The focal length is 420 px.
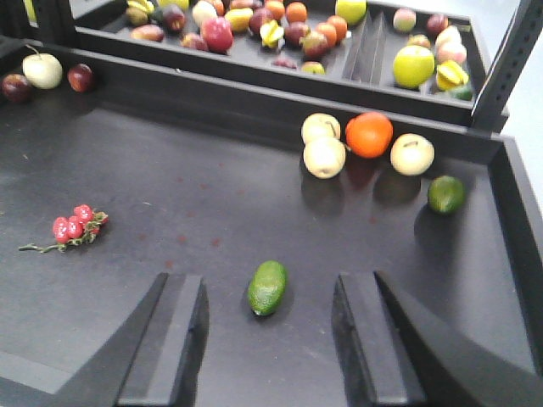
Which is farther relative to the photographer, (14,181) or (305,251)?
(14,181)

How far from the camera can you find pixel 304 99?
3.098 feet

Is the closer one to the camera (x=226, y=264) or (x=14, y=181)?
(x=226, y=264)

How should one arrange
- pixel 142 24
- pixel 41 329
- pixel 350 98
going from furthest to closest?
pixel 142 24 > pixel 350 98 > pixel 41 329

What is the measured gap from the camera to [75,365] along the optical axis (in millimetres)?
511

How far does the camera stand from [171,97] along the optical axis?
101.9cm

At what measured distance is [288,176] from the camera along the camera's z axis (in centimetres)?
83.0

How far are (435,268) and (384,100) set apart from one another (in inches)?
18.63

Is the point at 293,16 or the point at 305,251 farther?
the point at 293,16

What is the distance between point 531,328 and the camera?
1.946 ft

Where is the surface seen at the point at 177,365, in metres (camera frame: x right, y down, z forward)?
(-0.019, 0.035, 0.083)

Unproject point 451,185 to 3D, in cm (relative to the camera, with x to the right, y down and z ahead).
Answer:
(32.3, -0.7, 75.5)

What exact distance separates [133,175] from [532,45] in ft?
2.490

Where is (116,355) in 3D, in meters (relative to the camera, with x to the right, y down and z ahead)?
(-0.031, 0.033, 0.084)

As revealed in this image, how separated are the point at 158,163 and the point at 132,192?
0.097 m

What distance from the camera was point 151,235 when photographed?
68.2cm

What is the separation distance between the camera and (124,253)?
64.9cm

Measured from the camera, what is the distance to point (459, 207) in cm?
79.8

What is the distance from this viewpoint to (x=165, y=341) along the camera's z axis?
8.9 cm

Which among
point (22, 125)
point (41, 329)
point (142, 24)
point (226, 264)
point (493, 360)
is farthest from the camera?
point (142, 24)

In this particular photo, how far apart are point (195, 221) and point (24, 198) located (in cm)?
29.7

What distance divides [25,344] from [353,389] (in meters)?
0.562

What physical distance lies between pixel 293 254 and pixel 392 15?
121.0cm
